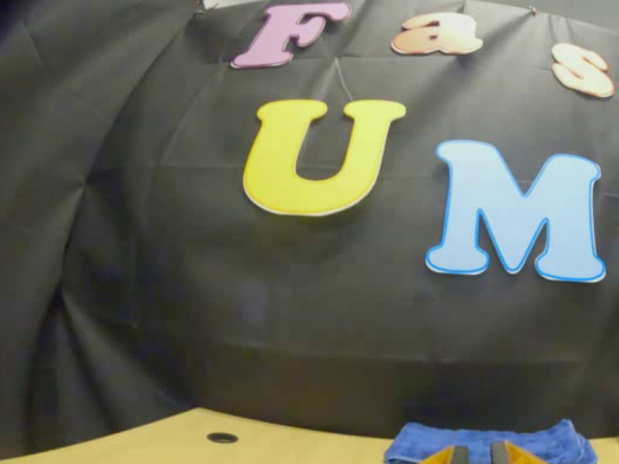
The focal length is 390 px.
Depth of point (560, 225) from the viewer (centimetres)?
63.4 cm
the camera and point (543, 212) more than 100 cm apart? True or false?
false
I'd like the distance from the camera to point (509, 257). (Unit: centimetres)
64.0 cm
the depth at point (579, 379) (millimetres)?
533 mm
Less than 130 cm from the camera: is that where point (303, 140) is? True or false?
true
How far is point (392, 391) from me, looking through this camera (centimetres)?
64.1 cm
